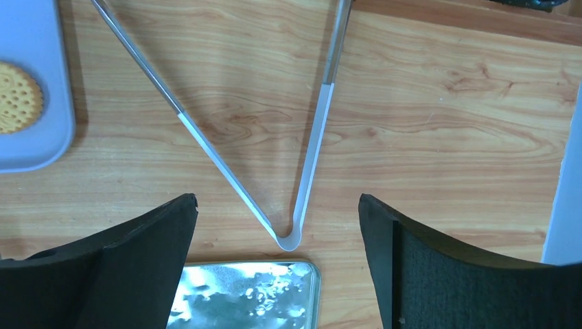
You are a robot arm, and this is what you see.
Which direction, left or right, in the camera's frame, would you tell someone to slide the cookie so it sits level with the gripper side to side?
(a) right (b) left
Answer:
a
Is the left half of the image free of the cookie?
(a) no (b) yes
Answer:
a
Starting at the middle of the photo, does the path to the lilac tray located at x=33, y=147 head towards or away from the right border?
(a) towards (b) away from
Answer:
b
